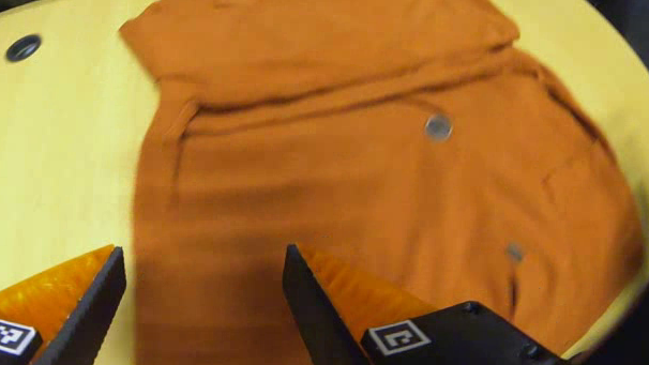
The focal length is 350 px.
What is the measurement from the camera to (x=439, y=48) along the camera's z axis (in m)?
0.253

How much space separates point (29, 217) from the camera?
179mm

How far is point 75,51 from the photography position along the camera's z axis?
259mm

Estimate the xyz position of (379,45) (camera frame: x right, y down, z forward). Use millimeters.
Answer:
(50, -119, 254)

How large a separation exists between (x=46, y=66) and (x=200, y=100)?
0.208 metres

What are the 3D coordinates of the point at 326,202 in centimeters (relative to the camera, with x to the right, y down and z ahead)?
(0.1, 1.3, 19.5)

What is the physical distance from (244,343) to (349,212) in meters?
0.096

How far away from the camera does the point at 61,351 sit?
6.0 cm

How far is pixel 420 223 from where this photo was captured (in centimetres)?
19.3

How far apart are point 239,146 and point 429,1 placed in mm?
265

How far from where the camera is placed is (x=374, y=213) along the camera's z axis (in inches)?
7.65

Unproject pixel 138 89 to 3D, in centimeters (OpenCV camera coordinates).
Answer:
(-15.3, -8.6, 24.3)

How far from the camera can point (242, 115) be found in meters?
0.216

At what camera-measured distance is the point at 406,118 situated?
0.737 ft

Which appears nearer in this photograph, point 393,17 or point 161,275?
point 161,275

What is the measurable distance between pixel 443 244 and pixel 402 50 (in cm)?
16.5

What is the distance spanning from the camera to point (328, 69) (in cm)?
23.7

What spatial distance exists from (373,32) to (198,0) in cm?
19.0

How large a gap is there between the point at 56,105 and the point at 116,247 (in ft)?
0.672

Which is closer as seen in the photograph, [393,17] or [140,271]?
[140,271]

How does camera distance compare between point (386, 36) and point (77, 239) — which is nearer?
point (77, 239)
